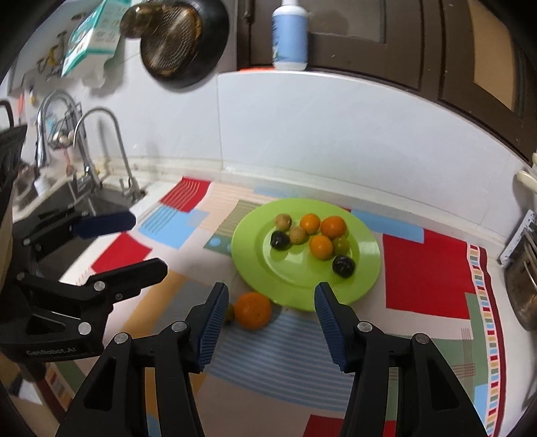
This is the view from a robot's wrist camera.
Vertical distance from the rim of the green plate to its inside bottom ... 1.5 centimeters
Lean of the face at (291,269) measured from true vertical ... 88°
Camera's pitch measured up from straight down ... 52°
